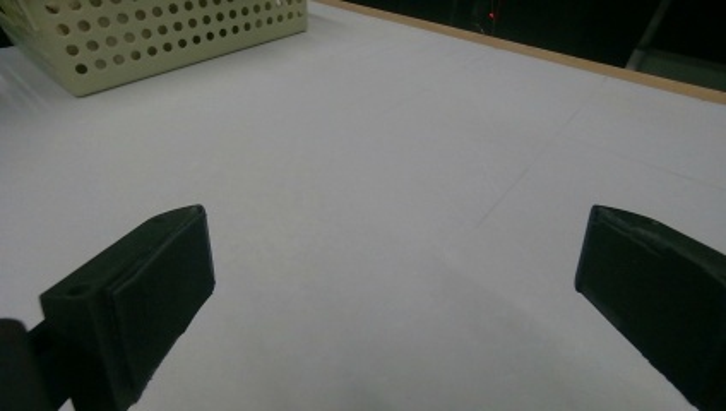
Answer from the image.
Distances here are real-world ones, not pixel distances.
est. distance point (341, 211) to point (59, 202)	16.6 centimeters
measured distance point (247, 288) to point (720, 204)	28.4 centimeters
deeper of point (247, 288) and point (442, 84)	point (442, 84)
